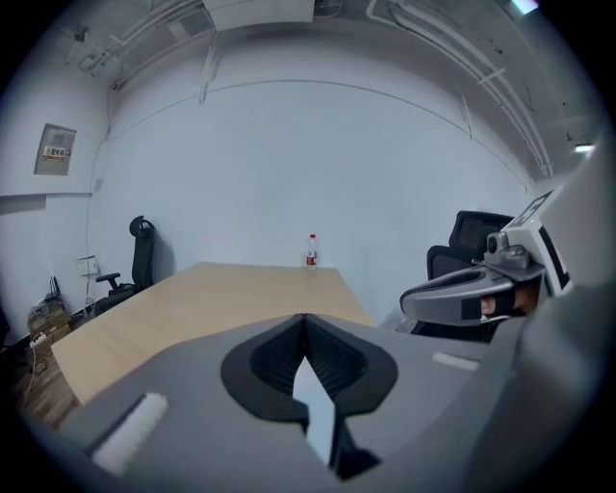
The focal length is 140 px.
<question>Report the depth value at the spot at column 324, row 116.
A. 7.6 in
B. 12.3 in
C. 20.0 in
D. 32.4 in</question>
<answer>D</answer>
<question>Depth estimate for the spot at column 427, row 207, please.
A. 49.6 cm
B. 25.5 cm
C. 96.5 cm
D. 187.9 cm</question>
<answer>C</answer>
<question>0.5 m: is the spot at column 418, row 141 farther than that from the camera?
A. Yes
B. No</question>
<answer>A</answer>
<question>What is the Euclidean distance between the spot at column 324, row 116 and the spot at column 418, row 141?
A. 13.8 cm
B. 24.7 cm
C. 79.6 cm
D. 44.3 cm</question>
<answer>C</answer>
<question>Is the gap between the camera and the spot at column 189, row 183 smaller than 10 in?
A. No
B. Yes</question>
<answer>A</answer>
